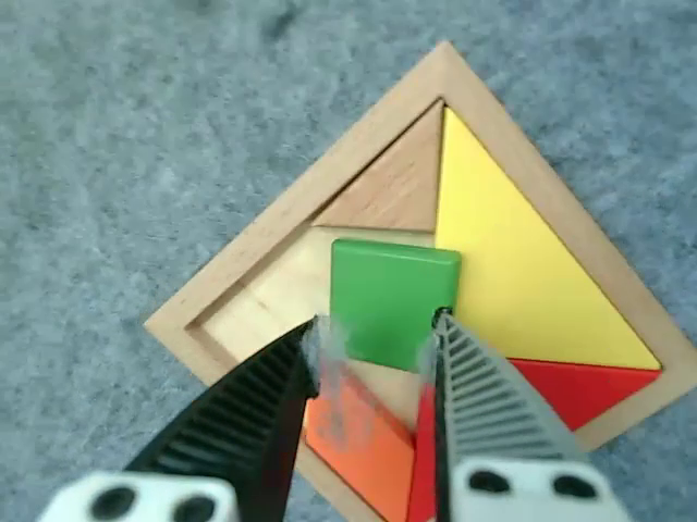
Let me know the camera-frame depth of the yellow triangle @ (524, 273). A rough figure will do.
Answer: 14 cm.
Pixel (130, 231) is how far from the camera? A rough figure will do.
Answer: 15 cm.
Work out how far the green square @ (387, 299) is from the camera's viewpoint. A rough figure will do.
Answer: 14 cm.
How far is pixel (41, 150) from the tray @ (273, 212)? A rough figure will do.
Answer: 7 cm.
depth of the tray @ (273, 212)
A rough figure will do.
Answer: 14 cm.
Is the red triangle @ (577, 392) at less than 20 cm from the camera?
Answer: Yes.
